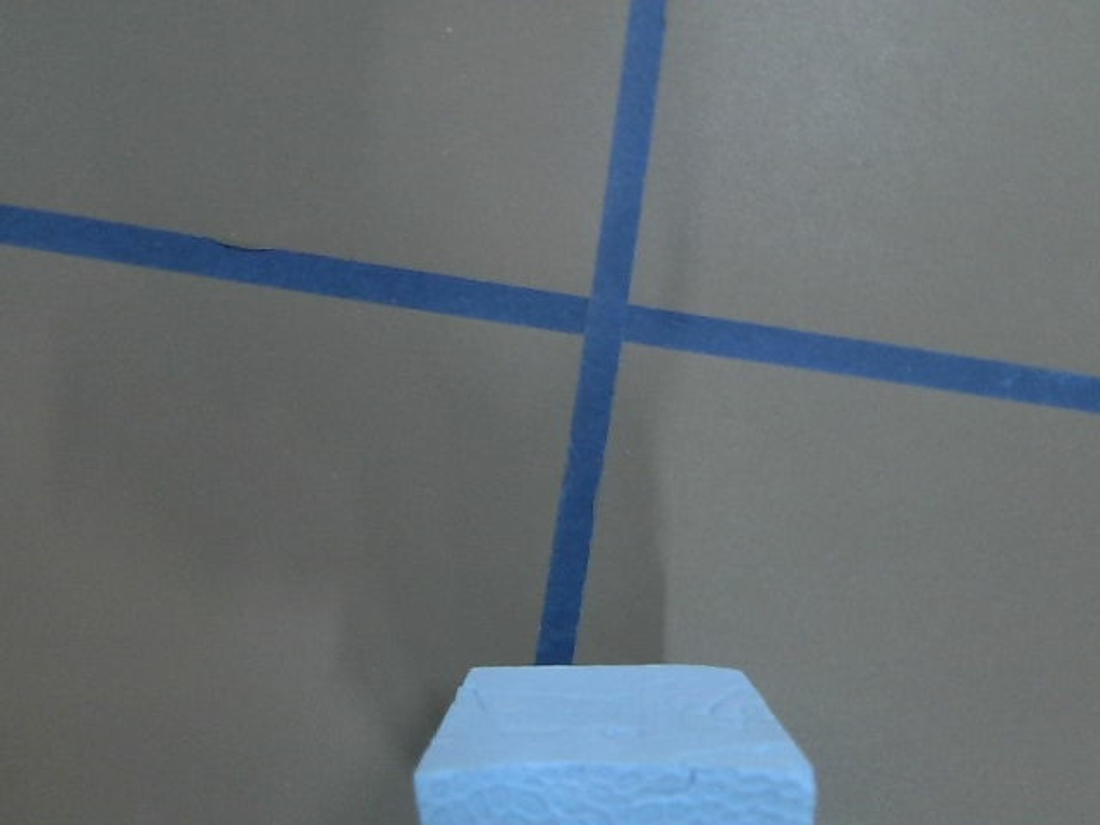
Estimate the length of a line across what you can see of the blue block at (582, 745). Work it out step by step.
Physical size ~ 6.0 cm
Opposite edges: (430, 745), (794, 745)
Size in pixels = 794 - 430 = 364 px
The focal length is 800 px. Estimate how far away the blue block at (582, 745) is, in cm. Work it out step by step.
Depth = focal length * physical size / size in pixels = 800 * 6.0 / 364 = 13.2 cm
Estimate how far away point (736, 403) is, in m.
0.210
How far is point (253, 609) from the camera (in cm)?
20.4
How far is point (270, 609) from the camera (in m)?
0.205
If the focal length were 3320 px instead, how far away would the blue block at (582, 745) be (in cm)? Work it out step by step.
Depth = focal length * physical size / size in pixels = 3320 * 6.0 / 364 = 54.7 cm
